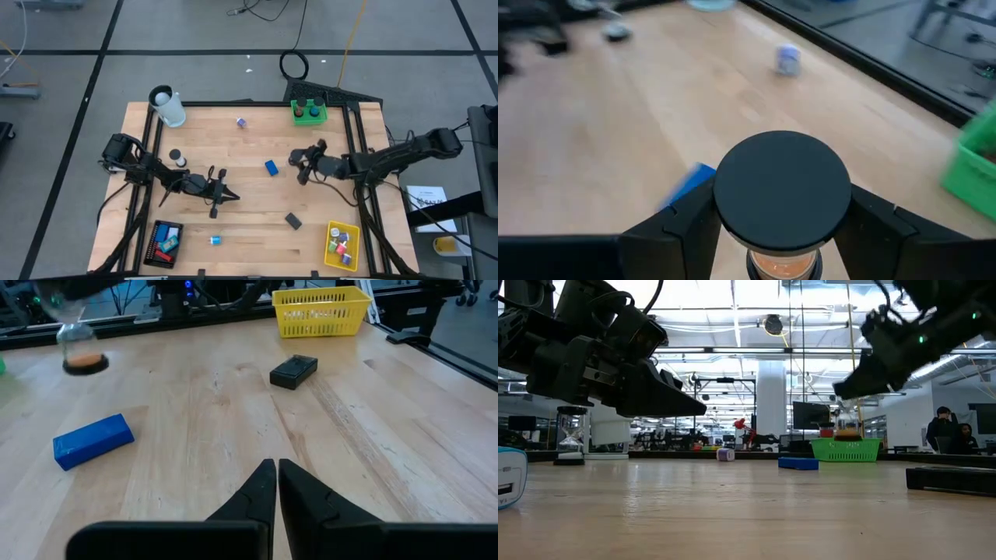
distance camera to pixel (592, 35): 47.1 centimeters
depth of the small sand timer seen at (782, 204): 8.1 centimeters
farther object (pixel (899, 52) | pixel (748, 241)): pixel (899, 52)
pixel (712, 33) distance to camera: 47.5 centimeters
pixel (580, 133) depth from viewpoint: 29.9 centimeters
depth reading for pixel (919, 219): 6.6 centimeters
